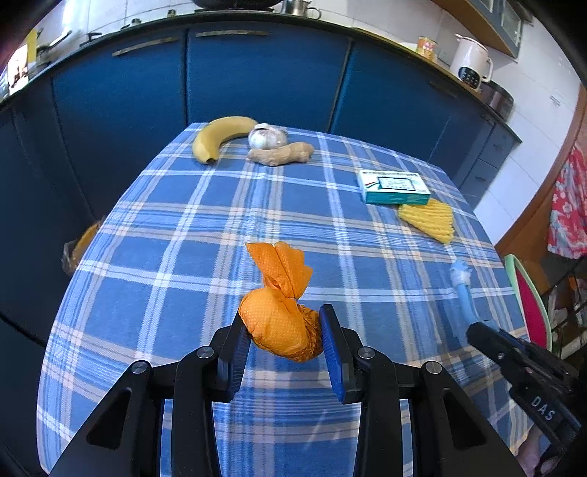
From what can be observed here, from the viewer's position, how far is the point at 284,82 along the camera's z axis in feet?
1.413

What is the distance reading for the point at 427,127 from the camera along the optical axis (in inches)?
23.54

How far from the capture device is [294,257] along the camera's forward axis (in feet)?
0.423

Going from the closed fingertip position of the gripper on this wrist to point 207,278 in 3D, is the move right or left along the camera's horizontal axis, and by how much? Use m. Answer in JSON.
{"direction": "left", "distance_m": 0.063}

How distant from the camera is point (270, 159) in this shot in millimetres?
272

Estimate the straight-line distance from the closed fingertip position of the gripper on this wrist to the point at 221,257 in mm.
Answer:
82

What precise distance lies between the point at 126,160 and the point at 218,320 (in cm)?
57.3

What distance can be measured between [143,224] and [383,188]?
0.270m

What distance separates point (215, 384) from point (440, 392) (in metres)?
0.078

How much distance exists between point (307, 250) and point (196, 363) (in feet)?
0.477

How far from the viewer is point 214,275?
0.172 m

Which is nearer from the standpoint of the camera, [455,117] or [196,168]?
[196,168]

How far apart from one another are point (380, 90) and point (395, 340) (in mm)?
636

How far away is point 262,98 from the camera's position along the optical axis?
454mm

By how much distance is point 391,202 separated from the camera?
25.6 centimetres

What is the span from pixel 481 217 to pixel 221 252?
65.06 inches

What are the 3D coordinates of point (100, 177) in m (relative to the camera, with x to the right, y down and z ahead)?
(-0.543, -0.210, 0.459)

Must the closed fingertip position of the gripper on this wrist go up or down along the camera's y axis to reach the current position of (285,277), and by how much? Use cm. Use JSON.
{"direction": "up", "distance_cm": 2.0}

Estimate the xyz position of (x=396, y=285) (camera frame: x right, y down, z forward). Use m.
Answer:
(0.100, 0.032, 0.190)

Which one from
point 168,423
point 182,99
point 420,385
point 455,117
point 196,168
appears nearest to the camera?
point 420,385

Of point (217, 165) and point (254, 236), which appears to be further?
point (217, 165)

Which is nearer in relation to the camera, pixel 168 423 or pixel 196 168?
pixel 168 423

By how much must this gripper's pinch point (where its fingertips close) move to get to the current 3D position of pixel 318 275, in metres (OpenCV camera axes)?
(0.025, -0.014, 0.055)

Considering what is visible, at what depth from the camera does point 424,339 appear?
0.158m

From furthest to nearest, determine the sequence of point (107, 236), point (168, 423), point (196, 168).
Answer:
point (196, 168) → point (107, 236) → point (168, 423)

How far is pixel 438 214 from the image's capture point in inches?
9.85

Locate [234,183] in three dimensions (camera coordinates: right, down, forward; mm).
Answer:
(-63, -77, 249)
